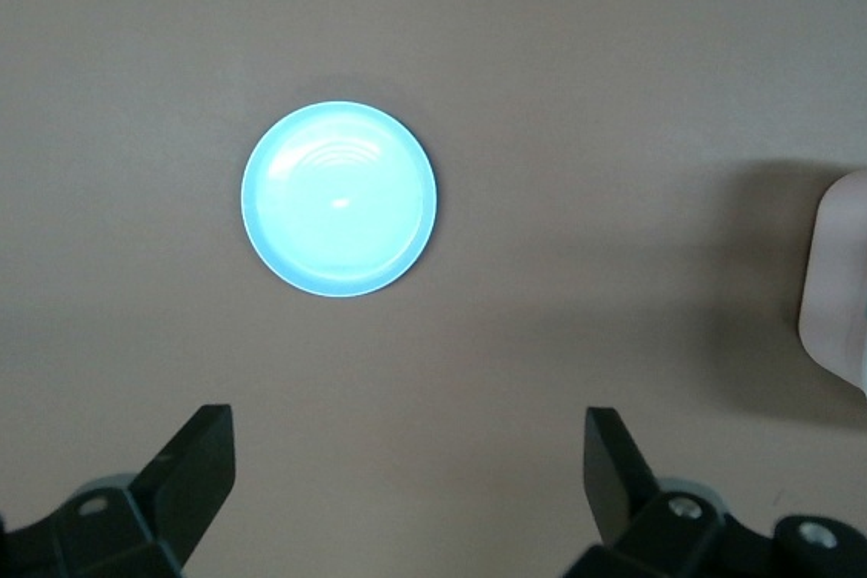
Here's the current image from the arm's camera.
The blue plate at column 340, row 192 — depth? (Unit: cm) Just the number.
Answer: 57.6
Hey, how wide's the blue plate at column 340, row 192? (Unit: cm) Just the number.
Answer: 18.5
